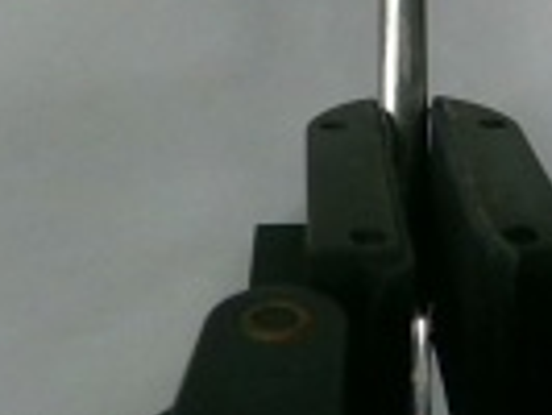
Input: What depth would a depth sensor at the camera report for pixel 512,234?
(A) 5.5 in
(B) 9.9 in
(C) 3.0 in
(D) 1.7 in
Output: C
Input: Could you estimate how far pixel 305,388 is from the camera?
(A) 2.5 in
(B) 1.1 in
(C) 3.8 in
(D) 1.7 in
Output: A
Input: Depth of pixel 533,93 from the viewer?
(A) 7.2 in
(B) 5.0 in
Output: B
